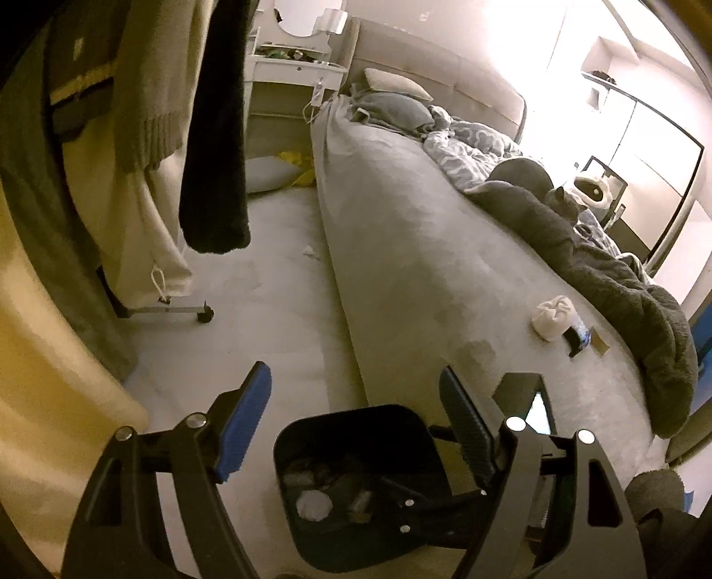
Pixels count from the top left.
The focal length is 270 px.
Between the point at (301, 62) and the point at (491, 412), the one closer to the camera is the point at (491, 412).
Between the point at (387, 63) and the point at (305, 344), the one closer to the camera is the point at (305, 344).
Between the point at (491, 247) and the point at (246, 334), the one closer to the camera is the point at (491, 247).
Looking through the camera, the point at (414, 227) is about 49 centimeters away.
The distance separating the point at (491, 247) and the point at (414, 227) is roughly 15 centimeters.
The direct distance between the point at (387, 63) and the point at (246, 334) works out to 164 centimeters.
